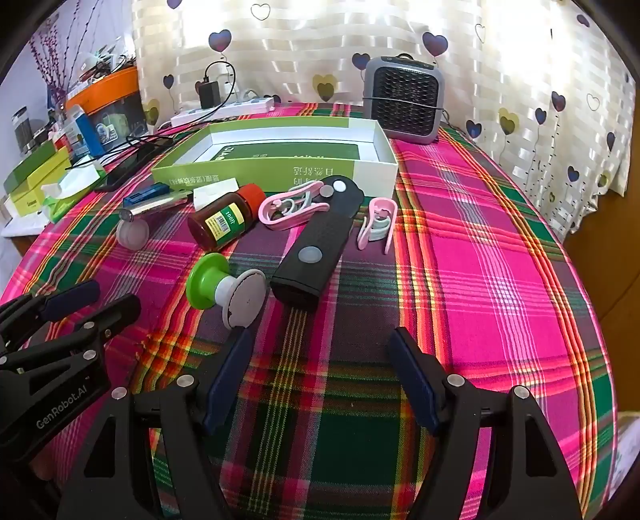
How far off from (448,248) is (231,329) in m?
0.160

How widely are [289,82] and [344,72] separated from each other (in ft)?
0.448

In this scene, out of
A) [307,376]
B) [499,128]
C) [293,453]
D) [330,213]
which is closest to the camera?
[293,453]

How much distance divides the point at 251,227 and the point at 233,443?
14.8 centimetres

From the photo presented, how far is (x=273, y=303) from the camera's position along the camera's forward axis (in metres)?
0.140

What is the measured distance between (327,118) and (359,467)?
35.3 centimetres

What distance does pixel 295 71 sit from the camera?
1.481 ft

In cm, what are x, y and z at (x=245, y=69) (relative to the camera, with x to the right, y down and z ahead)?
(-18.1, -49.3, 44.3)

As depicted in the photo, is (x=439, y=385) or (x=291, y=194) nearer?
(x=439, y=385)

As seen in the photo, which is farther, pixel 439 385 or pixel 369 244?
pixel 369 244

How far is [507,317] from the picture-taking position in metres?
0.129

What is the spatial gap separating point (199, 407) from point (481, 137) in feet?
2.337

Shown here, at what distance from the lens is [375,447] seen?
0.087 metres

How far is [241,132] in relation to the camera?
0.989 feet

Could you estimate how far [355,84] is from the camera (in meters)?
0.464

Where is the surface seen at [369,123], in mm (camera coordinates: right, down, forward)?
(69, -195, 284)

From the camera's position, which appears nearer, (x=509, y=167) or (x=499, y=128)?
(x=499, y=128)

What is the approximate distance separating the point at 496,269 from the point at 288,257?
0.516 feet

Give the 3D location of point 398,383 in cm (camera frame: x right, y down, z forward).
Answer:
(4.0, 5.7, 10.8)

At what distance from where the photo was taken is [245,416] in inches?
3.81

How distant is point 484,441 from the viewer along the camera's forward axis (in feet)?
0.267

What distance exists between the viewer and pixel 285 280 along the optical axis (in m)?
0.124

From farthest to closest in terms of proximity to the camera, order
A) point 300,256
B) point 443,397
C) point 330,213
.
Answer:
point 330,213
point 300,256
point 443,397
